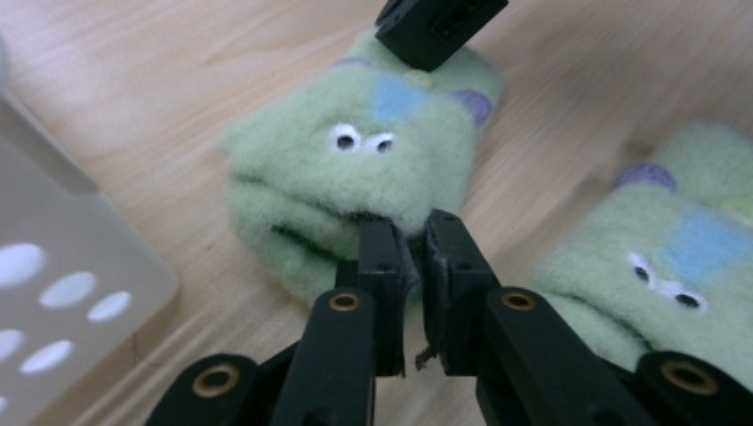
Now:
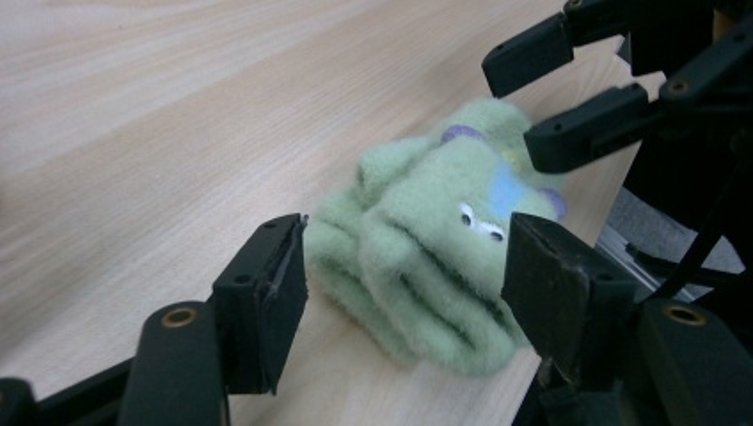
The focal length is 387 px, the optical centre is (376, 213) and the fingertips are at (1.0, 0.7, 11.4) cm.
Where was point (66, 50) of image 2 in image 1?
[229, 106]
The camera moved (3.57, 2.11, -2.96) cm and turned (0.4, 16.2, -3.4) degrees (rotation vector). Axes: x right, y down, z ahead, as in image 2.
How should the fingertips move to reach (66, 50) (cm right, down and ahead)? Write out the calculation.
In image 1: (229, 106)
Lens distortion: small
Corrected for the turn = (229, 106) rotated by (-0.4, -16.2, 3.4) degrees = (93, 78)
Disparity in y = 78 - 50 = 28 px
Pixels from centre = 78 - 213 = -135 px
Depth = (focal length * move down - pixels from centre * move ahead) / disparity = (387 * 2.11 - (-135) * (-2.96)) / 28 = (816.57 - 399.6) / 28 = 416.97 / 28 = 14.9 cm
Right of the camera: about -12.1 cm
Down from the camera: about -6.3 cm
From the fingertips = (right, down, depth) - fingertips = (-12.1, -6.3, 14.9) - (1.0, 0.7, 11.4) = (-13.1, -7.0, 3.5) cm
Between the fingers? no
